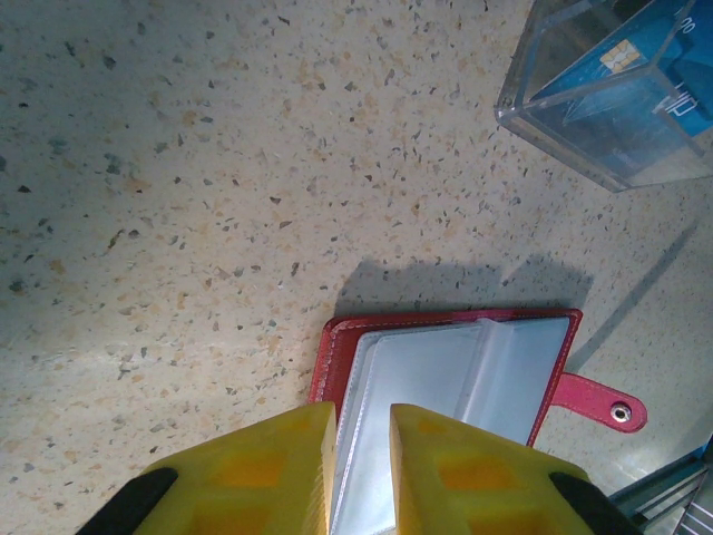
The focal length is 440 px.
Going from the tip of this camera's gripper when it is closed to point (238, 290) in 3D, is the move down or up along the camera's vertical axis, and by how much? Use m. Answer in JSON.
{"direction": "up", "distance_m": 0.028}

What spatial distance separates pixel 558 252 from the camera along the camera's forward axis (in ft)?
0.679

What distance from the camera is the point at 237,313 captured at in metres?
0.124

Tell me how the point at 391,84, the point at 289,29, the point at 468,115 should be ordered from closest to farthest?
1. the point at 289,29
2. the point at 391,84
3. the point at 468,115

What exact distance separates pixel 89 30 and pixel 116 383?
0.268ft

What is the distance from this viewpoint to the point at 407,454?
0.068 m

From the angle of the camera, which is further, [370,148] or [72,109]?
[370,148]

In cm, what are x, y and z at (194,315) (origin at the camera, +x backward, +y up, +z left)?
(-11.7, -1.3, 4.4)

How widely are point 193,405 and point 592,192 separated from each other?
19.5 cm

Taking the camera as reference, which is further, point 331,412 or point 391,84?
point 391,84

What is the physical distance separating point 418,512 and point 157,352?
85 mm

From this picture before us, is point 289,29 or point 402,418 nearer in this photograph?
point 402,418

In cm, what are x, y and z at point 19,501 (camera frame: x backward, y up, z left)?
(-10.7, -5.8, 8.4)

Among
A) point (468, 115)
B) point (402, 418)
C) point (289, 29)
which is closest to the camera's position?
point (402, 418)

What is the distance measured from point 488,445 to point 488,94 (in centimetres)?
12.1

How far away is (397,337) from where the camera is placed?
0.491ft

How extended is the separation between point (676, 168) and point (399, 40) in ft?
0.440

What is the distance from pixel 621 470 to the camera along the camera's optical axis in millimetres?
387

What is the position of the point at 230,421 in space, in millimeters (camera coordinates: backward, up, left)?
(-134, -48, 39)

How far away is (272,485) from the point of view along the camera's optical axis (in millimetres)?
72

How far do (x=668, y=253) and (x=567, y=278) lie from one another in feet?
0.387

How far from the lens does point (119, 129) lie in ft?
0.306

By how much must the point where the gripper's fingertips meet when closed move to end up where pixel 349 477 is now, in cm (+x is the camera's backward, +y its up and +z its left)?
(-6.7, -4.4, 0.4)

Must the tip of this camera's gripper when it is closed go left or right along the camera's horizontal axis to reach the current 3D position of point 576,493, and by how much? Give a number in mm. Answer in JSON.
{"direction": "right", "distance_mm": 28}

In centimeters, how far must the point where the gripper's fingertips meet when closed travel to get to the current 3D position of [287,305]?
5.0

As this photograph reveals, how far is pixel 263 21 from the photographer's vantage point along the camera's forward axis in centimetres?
10.2

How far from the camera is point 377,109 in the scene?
0.127 m
